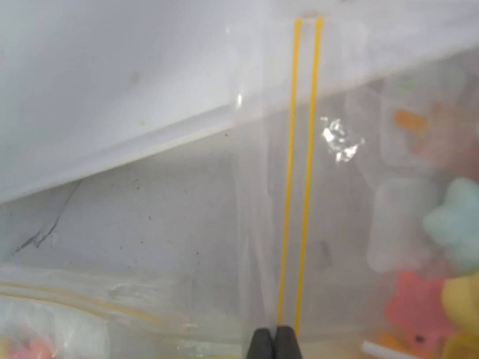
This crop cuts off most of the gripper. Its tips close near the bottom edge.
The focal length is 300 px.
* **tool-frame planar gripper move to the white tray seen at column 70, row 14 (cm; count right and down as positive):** -10.0, -8.8
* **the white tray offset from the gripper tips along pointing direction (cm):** 10.0
